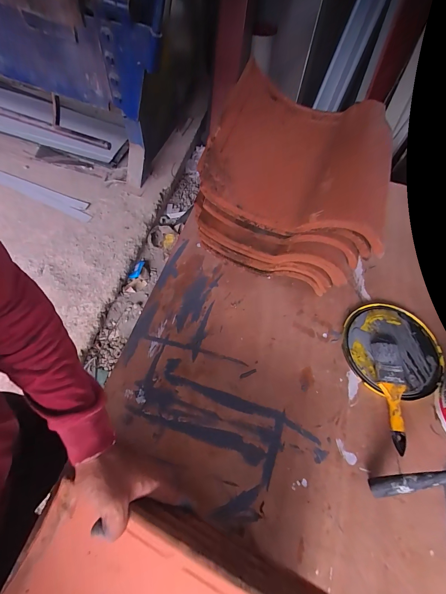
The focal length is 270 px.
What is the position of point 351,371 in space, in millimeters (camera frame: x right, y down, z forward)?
(252, 146, 538)

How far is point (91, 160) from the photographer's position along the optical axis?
163.1 centimetres

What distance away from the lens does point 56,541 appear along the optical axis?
1.054 feet

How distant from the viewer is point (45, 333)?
296mm

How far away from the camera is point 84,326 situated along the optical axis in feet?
4.20

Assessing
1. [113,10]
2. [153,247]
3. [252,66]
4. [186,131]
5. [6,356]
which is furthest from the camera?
[186,131]

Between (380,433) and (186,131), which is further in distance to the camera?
(186,131)

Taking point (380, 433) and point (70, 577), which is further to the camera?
point (380, 433)

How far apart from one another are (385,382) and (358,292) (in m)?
0.20

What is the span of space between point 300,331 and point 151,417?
334mm

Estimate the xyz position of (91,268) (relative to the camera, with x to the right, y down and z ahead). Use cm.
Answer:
(-68.6, -14.7, 143.4)

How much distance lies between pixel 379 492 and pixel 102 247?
149.4cm

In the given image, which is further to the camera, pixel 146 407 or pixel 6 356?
pixel 146 407

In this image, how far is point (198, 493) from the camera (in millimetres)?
438

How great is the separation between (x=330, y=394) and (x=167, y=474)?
0.32m

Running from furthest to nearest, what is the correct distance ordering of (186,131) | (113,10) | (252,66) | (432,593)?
(186,131), (113,10), (252,66), (432,593)

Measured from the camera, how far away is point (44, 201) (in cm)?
158.6

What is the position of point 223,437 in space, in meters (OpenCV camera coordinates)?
(0.001, 0.245, 0.478)

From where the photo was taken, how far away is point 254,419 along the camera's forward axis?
49.2cm

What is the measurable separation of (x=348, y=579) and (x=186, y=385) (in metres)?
0.37

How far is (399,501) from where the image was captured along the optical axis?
43.8cm

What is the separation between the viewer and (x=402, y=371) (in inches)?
20.40

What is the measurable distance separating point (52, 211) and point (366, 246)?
1.70 metres
